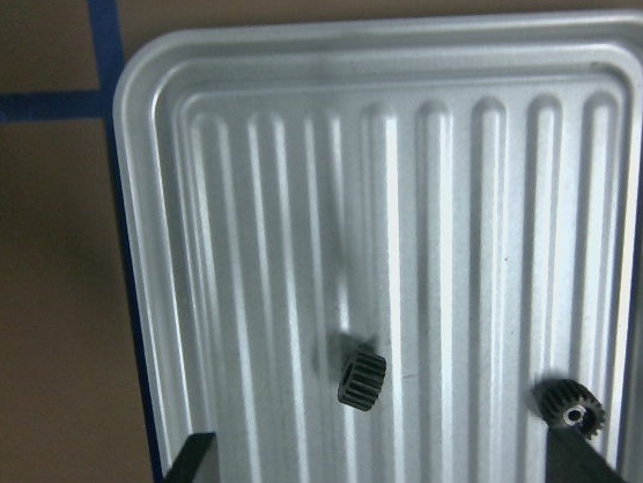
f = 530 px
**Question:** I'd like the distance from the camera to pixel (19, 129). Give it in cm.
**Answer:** 19.7 cm

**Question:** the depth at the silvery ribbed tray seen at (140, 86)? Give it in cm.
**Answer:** 18.3 cm

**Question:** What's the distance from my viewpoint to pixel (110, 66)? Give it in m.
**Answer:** 0.191 m

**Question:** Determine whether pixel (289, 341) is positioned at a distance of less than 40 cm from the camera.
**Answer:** yes

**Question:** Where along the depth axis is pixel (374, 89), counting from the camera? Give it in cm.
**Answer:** 18.9 cm

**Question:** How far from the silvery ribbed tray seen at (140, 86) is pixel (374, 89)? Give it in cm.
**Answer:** 8.0 cm

